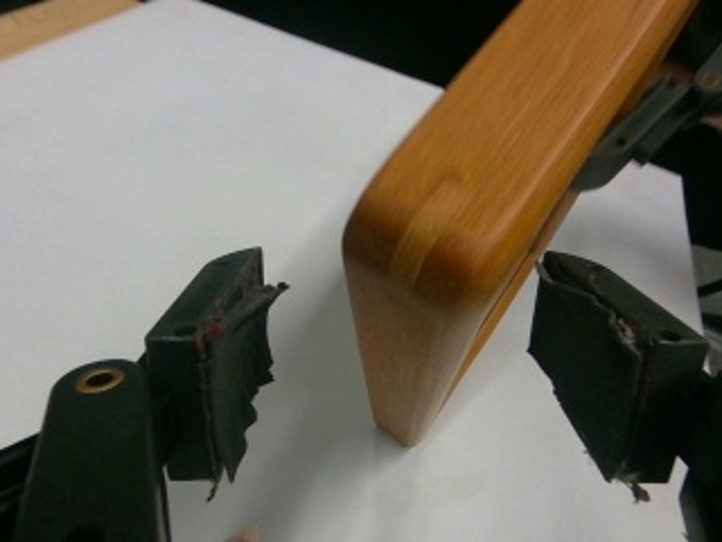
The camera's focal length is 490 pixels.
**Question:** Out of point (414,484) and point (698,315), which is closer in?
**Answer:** point (414,484)

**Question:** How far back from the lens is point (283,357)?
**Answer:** roughly 0.227 metres

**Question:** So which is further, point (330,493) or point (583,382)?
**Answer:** point (330,493)

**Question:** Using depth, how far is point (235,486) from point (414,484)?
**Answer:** roughly 0.071 metres

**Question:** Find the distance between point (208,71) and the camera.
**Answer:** roughly 0.390 metres

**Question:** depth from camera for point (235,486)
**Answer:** roughly 0.186 metres

